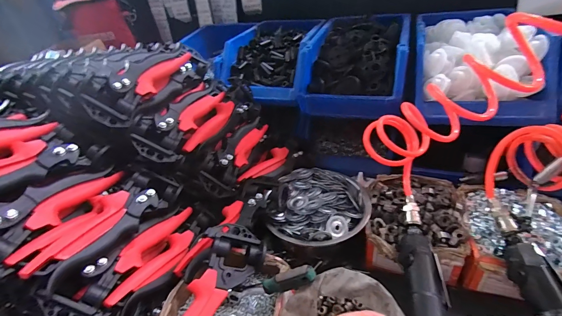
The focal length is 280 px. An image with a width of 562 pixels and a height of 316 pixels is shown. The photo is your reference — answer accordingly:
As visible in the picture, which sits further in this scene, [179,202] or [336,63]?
[336,63]

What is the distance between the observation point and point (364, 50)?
588 millimetres

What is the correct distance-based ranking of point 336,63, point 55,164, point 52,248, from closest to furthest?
1. point 52,248
2. point 55,164
3. point 336,63

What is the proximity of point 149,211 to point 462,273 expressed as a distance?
0.46 metres

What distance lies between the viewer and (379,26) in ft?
2.06

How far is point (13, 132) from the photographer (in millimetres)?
376

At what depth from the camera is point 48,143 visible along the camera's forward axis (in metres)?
0.39

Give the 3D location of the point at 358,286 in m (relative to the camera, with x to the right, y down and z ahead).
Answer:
(0.091, 0.151, 0.333)

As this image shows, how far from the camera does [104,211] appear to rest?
38.2 centimetres

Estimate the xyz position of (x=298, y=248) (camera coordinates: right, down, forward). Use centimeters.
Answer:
(2.9, 15.4, 47.9)

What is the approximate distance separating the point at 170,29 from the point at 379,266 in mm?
1021

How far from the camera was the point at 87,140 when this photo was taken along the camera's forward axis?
42.2cm

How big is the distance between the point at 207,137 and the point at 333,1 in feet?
2.54

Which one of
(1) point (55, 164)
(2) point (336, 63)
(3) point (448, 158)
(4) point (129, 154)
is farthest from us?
(3) point (448, 158)

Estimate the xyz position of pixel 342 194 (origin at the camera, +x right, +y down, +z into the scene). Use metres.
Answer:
(0.106, 0.063, 0.491)

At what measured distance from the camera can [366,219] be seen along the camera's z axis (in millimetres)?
449

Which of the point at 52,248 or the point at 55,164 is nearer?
the point at 52,248

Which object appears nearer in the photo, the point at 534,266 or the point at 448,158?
the point at 534,266

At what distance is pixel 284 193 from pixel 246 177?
0.08m

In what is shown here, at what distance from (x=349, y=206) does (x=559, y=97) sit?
0.36 metres

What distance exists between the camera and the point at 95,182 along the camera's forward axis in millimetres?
408

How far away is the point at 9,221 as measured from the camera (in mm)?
327

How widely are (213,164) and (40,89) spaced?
0.27m
